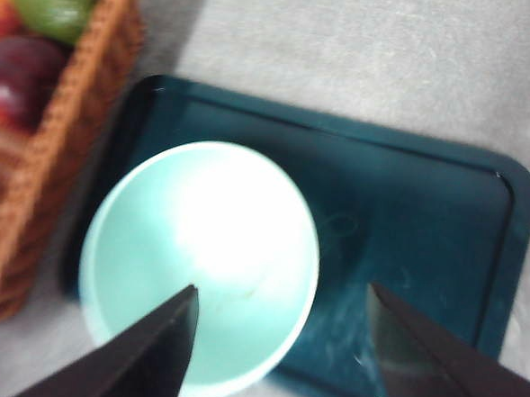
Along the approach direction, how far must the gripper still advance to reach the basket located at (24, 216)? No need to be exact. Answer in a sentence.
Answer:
For the fingertips to be even with the basket located at (24, 216), the arm must advance 11 cm.
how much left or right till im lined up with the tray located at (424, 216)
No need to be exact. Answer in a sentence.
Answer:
The lateral move that lines the hand up with the tray located at (424, 216) is 8 cm right.
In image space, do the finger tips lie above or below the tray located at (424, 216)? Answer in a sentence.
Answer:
In the image, the finger tips are below the tray located at (424, 216).
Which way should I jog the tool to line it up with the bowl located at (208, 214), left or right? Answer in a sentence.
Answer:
With the gripper as reference, the bowl located at (208, 214) sits to the left.
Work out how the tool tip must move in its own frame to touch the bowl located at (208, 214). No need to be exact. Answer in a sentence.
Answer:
Measured from the fingertips in the gripper frame, the bowl located at (208, 214) lies 5 cm left, 3 cm down and 13 cm forward.
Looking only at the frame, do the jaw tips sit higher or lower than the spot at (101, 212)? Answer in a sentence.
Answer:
In the frame, the jaw tips appear lower than the spot at (101, 212).
